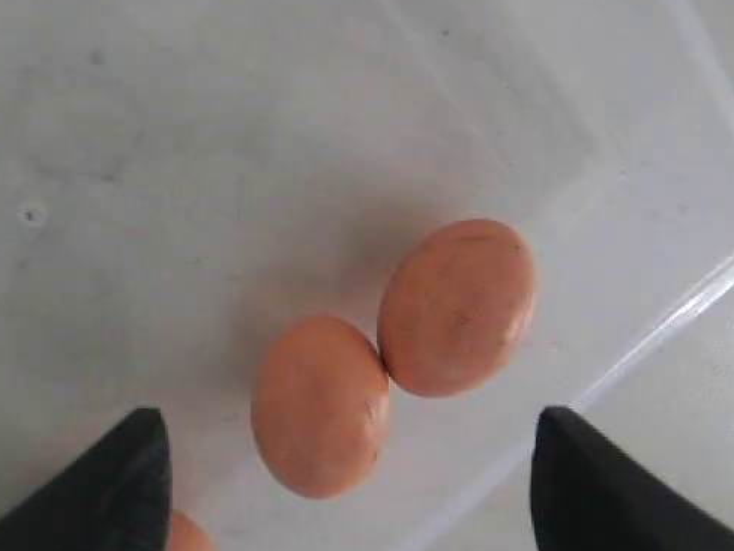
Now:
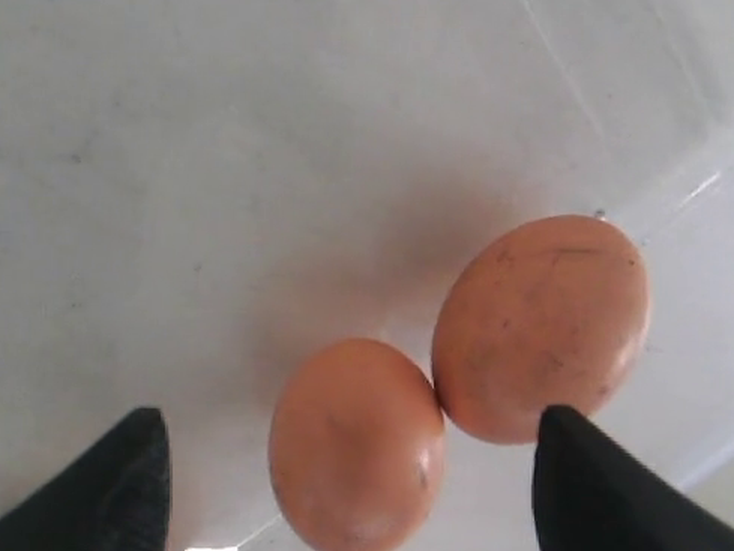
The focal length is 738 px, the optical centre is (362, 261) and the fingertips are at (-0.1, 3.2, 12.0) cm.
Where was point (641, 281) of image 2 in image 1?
[526, 260]
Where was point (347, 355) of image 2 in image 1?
[311, 329]
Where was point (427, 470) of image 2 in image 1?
[376, 421]
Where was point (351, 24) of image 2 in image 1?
[307, 82]
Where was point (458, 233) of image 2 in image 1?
[395, 236]
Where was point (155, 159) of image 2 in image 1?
[166, 180]
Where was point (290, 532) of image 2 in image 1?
[269, 477]
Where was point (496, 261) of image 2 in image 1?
[421, 252]
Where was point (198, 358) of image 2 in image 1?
[194, 336]
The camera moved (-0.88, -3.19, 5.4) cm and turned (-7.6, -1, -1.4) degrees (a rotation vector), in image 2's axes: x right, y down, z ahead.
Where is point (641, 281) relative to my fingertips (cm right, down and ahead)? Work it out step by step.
Same point in image 1: (526, 260)
Lens distortion: small
Without the rotation = (526, 260) rotated by (7.6, 1, 1.4) degrees = (542, 166)
Parallax in y = 166 - 281 = -115 px
Pixels from centre = 166 - 261 = -95 px
Depth = (focal length * move down - pixels from centre * move ahead) / parallax = (738 * (-3.19) - (-95) * 5.4) / (-115) = (-2354.22 - (-513)) / (-115) = -1841.22 / (-115) = 16.0 cm
Right of the camera = (x - centre x) * depth / focal length = (641 - 362) * 16.0 / 738 = 6.0 cm
Down from the camera = (y - centre y) * depth / focal length = (281 - 261) * 16.0 / 738 = 0.4 cm
Offset = (right, down, depth) - fingertips = (6.0, 0.4, 16.0) - (-0.1, 3.2, 12.0) = (6.1, -2.8, 4.0) cm
Between the fingers? no
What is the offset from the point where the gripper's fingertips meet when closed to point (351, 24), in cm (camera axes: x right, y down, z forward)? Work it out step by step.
Same point in image 1: (307, 82)
Lens distortion: small
Without the rotation = (307, 82) rotated by (7.6, 1, 1.4) degrees = (324, -27)
Parallax in y = -27 - 24 = -51 px
Pixels from centre = -27 - 261 = -288 px
Depth = (focal length * move down - pixels from centre * move ahead) / parallax = (738 * (-3.19) - (-288) * 5.4) / (-51) = (-2354.22 - (-1555.2)) / (-51) = -799.02 / (-51) = 15.7 cm
Right of the camera = (x - centre x) * depth / focal length = (351 - 362) * 15.7 / 738 = -0.2 cm
Down from the camera = (y - centre y) * depth / focal length = (24 - 261) * 15.7 / 738 = -5.0 cm
Offset = (right, down, depth) - fingertips = (-0.2, -5.0, 15.7) - (-0.1, 3.2, 12.0) = (-0.1, -8.2, 3.7) cm
Between the fingers? no
